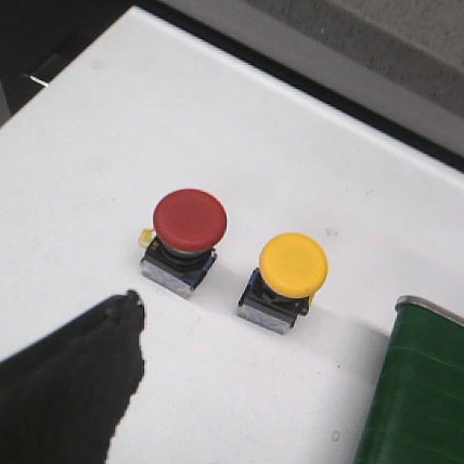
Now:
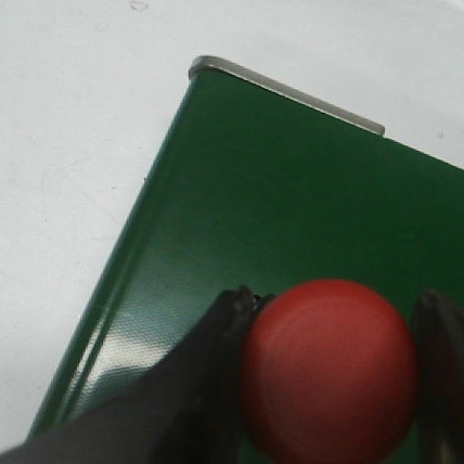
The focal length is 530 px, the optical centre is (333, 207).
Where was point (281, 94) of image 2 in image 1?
[461, 325]
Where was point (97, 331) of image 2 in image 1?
out of view
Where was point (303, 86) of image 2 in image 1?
[442, 295]
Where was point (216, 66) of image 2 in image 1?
[416, 303]
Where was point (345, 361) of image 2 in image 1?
out of view
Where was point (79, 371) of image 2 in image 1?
out of view
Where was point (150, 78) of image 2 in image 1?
[340, 287]
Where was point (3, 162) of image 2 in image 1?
[249, 349]
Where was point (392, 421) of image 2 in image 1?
out of view
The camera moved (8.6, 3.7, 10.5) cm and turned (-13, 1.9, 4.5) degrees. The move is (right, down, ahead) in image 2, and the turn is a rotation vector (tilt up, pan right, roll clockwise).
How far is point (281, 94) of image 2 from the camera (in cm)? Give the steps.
Same point in image 1: (461, 325)
Lens distortion: small
With the camera's turn undone = (461, 325) rotated by (13, -1.9, -4.5) degrees = (444, 193)
Parallax in x = 444 - 281 = 163 px
Pixels from centre = 444 - 333 = 111 px
Depth = (focal length * move right - pixels from centre * move ahead) / parallax = (530 * 8.6 - 111 * 10.5) / 163 = (4558 - 1165.5) / 163 = 3392.5 / 163 = 20.8 cm
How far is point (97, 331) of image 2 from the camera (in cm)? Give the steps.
Same point in image 1: out of view, so can't triangulate
Depth by eye ≈ 16.7 cm
